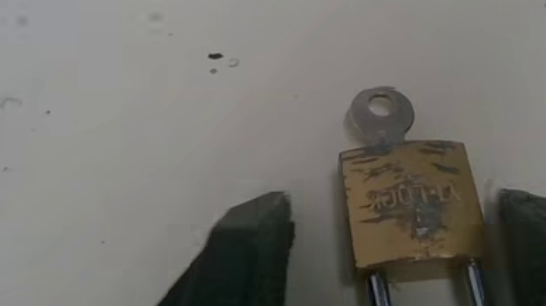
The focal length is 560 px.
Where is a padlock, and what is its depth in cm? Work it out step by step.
Pixel: (412, 206)
Endpoints: (351, 244), (482, 225)
Apparent size = √((482 − 351)² + (244 − 225)²) = 132 px
Physical size ≈ 2.3 cm
Distance = focal length × physical size ÷ apparent size = 560 × 2.3 ÷ 132 = 9.8 cm
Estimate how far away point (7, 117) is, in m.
0.12
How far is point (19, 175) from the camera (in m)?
0.11
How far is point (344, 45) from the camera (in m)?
0.13
